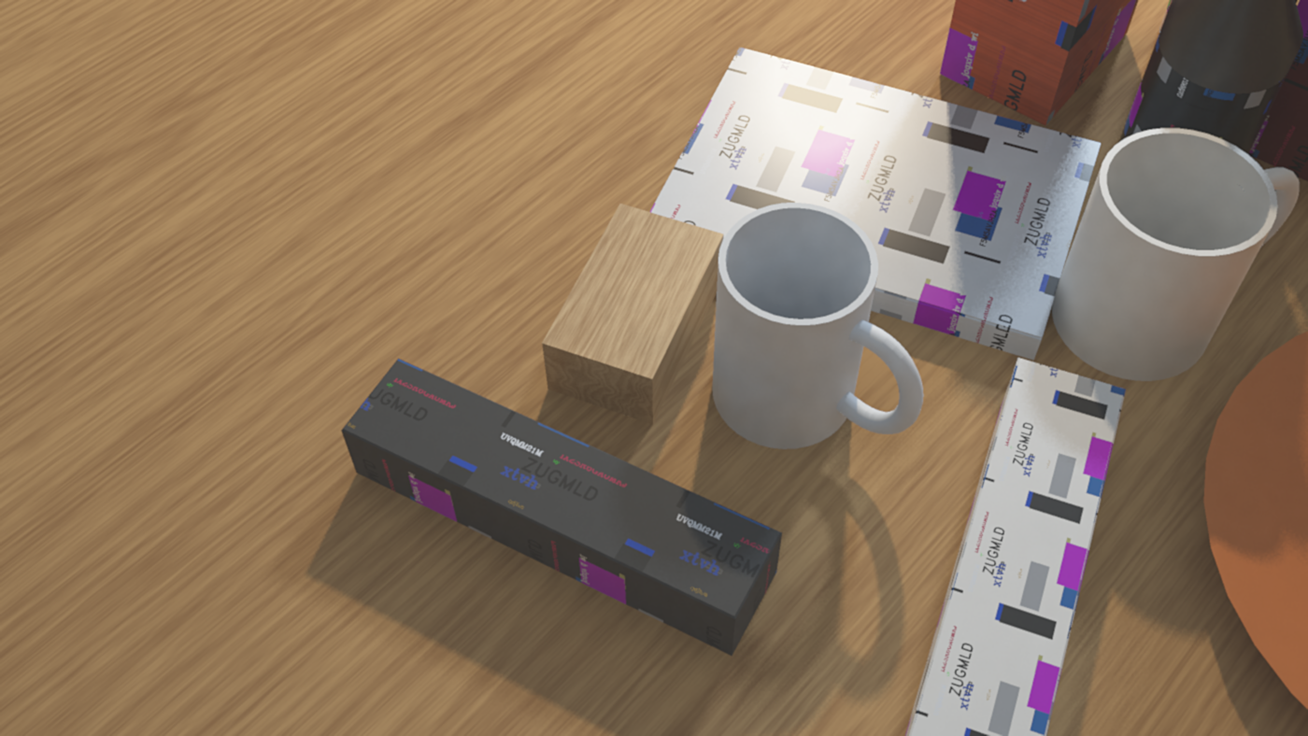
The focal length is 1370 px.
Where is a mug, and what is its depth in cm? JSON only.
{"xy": [794, 359], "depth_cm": 57.1}
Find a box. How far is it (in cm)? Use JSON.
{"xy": [565, 504], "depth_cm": 57.0}
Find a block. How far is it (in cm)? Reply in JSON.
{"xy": [633, 313], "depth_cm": 62.9}
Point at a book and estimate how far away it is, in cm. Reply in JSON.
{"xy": [905, 181], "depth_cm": 70.2}
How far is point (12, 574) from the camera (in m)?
0.594
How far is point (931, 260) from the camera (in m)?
0.671
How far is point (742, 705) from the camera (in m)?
0.557
